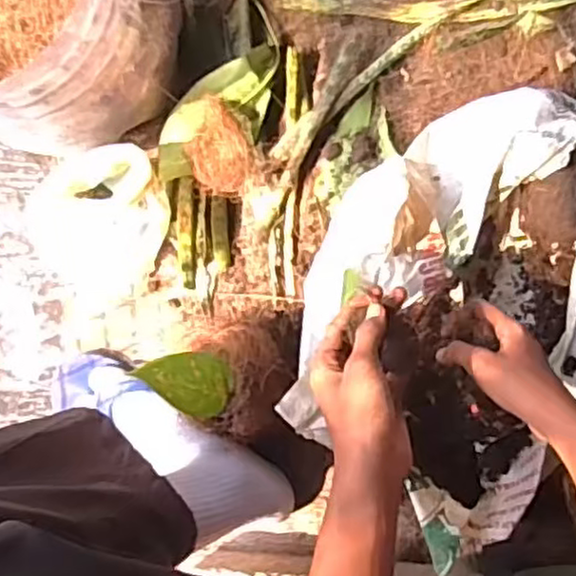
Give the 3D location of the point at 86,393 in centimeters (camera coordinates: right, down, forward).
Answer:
(-21.2, 11.6, 76.6)

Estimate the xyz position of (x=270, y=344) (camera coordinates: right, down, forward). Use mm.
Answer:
(-15, 56, 676)

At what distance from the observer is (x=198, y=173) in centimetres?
72.1

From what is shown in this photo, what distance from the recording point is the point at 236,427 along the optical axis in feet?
2.128

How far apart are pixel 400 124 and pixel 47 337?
0.450 metres

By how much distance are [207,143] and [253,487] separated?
0.340m

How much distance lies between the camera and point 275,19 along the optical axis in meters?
0.769

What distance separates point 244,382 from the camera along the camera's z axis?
65.1cm

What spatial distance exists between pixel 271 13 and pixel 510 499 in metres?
0.560

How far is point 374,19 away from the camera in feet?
2.459

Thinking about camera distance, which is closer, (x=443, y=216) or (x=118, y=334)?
(x=443, y=216)

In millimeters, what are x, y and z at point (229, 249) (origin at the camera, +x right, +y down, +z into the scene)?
(-60, -39, 760)

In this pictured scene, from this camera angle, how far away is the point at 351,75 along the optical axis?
2.411 feet

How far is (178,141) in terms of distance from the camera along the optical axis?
72.6 cm

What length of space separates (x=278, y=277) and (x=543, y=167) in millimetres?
286

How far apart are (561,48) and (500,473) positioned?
436 mm

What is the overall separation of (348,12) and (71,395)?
0.502 meters

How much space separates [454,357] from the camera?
0.573m

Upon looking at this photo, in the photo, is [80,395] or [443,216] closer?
[443,216]

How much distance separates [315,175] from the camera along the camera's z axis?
0.751 meters
